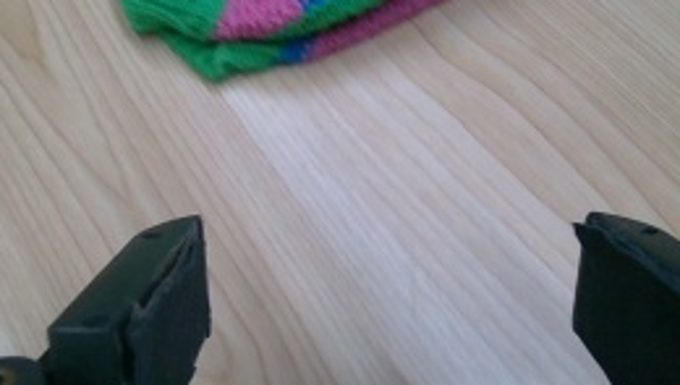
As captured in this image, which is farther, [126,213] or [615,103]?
[615,103]

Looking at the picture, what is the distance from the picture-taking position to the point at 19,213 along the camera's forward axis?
0.490 ft

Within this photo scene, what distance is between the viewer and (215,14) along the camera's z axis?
175 millimetres

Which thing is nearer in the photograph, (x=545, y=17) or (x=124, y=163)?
(x=124, y=163)

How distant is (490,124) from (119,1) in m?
0.126

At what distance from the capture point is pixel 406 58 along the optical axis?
0.630 feet

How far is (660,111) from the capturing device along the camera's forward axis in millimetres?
196

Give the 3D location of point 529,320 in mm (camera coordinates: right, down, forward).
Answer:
(53, 36, 157)

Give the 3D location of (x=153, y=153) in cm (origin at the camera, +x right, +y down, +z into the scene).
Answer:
(-5.4, -1.1, 16.5)

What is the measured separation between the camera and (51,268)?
0.145 meters

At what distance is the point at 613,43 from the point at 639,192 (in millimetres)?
61

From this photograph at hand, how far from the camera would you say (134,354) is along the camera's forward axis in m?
0.066

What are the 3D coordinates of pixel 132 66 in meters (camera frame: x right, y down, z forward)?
(-0.064, -0.039, 0.176)

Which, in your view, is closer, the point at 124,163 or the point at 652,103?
the point at 124,163

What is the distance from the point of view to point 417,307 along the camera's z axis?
0.510 ft

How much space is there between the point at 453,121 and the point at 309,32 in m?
0.055

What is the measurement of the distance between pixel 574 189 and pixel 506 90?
4.0 cm

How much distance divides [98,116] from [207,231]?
48 mm

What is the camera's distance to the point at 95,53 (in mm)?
176

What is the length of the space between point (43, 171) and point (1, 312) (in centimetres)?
3.9

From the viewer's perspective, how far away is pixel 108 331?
6.4 cm

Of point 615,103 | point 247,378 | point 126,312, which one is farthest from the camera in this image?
point 615,103

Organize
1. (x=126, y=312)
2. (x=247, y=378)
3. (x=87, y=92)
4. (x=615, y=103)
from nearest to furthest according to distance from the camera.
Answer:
(x=126, y=312)
(x=247, y=378)
(x=87, y=92)
(x=615, y=103)
